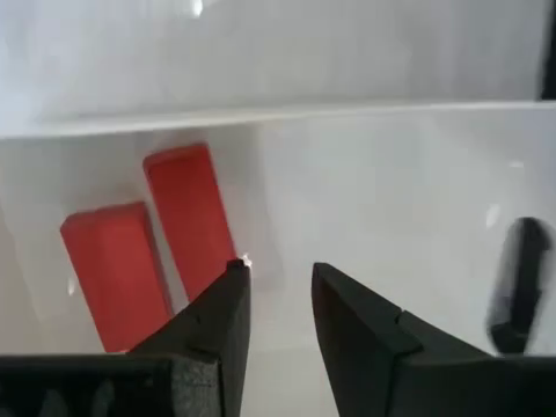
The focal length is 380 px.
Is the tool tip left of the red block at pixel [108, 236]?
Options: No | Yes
No

